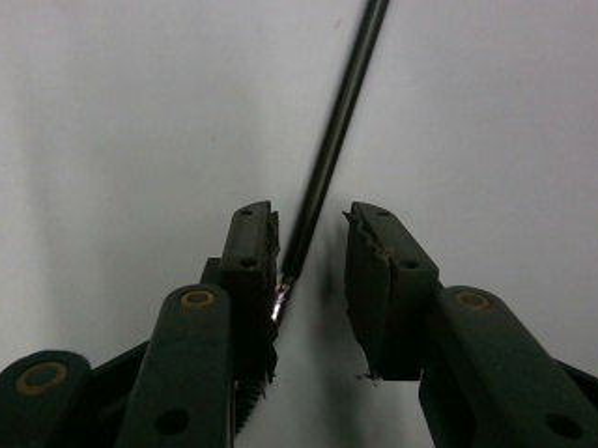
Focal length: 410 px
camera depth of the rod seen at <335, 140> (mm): 113
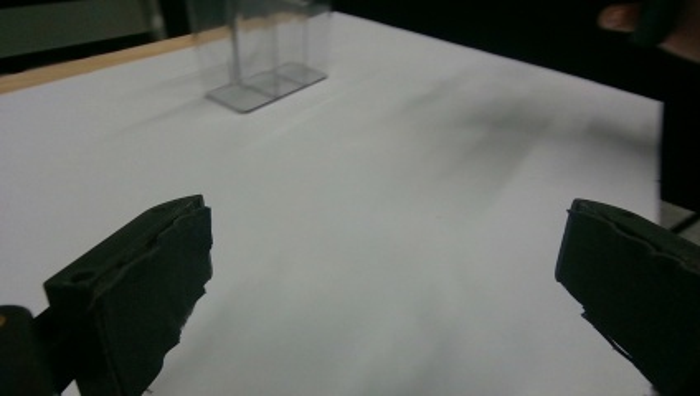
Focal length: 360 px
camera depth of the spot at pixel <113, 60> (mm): 446
